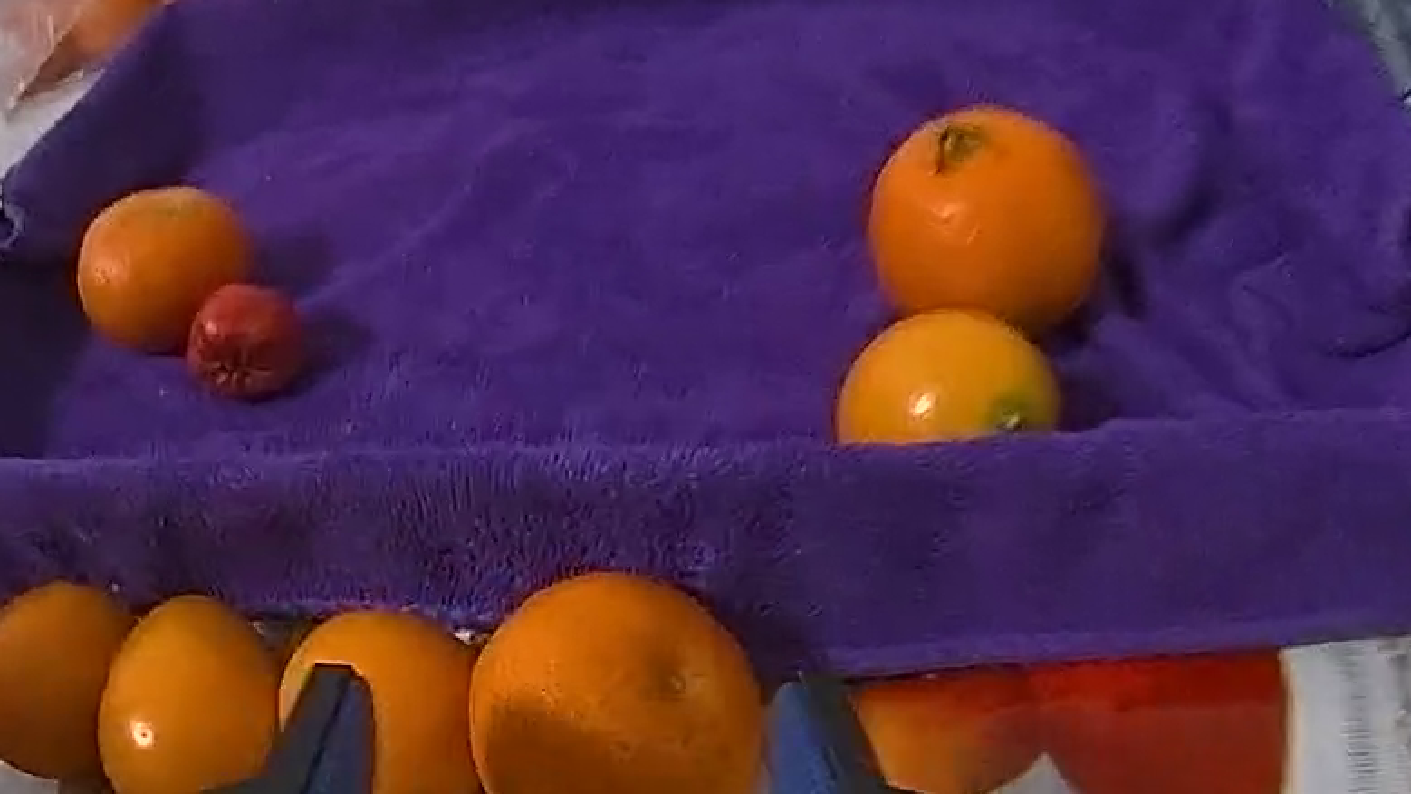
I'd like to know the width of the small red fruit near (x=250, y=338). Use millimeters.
The physical width of the small red fruit near (x=250, y=338) comes out to 25 millimetres.

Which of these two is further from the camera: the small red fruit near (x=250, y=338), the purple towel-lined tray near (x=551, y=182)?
Comparing how far the small red fruit near (x=250, y=338) and the purple towel-lined tray near (x=551, y=182) are from the camera, the farther is the purple towel-lined tray.

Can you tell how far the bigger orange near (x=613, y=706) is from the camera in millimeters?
The depth of the bigger orange near (x=613, y=706) is 134 millimetres.

